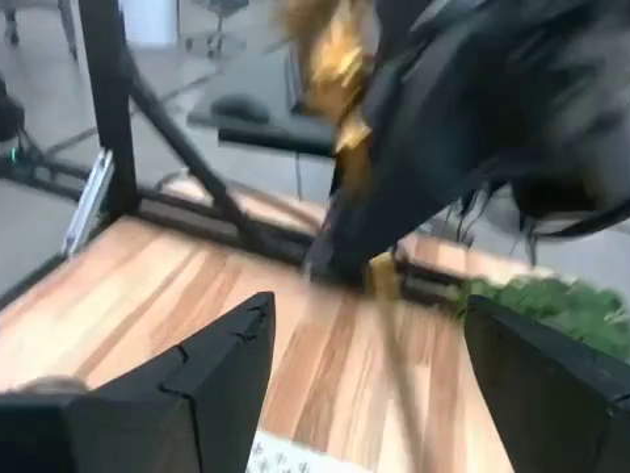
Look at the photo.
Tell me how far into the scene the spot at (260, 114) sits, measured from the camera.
89.8 centimetres
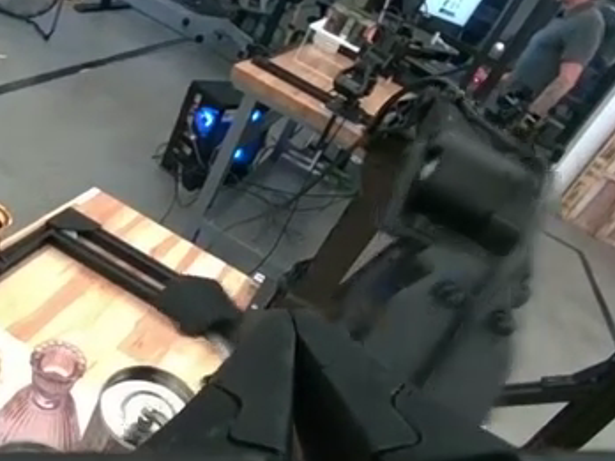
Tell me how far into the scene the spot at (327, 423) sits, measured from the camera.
7.7 centimetres
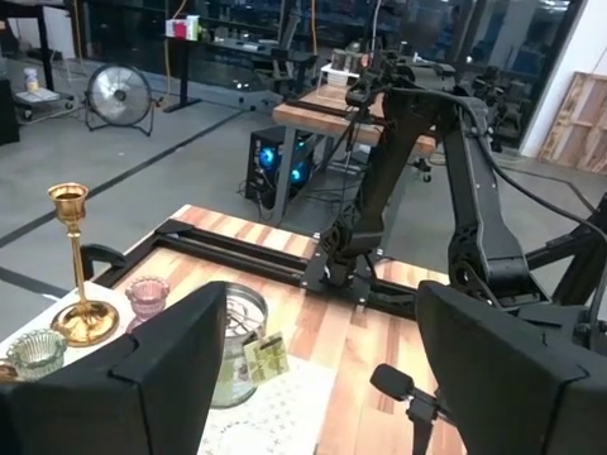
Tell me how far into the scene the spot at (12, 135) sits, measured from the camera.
340.7 centimetres
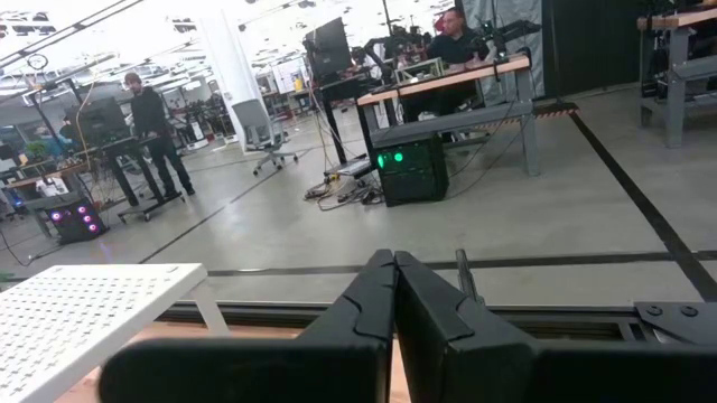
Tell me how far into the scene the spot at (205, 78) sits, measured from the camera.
555.1 centimetres
